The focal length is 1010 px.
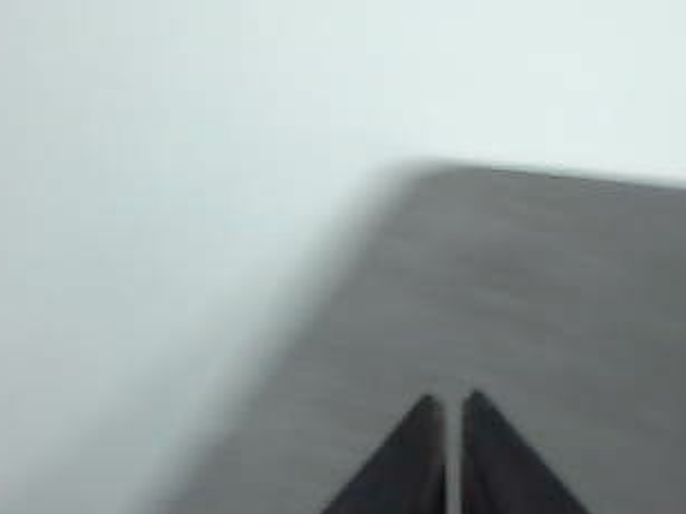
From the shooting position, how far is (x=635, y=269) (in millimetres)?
717

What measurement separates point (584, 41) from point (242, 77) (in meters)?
0.300

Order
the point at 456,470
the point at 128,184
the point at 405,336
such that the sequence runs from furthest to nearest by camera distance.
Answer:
the point at 128,184 > the point at 405,336 > the point at 456,470

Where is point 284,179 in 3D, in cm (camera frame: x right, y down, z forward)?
(-5.3, -7.1, 93.9)

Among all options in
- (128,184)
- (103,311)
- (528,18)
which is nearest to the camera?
(528,18)

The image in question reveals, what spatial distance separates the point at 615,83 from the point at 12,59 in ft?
1.769

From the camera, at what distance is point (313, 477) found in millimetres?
553

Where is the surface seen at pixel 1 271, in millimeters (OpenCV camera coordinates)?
(-349, 13, 1098)

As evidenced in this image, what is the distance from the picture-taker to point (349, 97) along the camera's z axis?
873 mm

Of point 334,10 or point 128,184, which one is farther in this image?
point 128,184

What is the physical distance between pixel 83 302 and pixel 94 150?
187mm

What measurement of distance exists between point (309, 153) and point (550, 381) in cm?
38.4

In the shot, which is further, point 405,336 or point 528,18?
point 528,18

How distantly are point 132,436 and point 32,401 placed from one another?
0.119m

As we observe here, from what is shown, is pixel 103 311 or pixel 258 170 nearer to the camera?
pixel 258 170

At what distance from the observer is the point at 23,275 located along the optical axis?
43.02 inches

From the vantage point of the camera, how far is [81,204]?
102.1 centimetres

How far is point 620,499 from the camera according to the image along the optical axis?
1.699 ft

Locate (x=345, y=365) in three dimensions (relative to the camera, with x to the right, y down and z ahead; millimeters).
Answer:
(2, 67, 640)

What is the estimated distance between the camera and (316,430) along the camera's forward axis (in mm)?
588

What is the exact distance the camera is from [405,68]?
844 mm

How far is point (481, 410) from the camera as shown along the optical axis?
120mm

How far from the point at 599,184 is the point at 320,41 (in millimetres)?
266
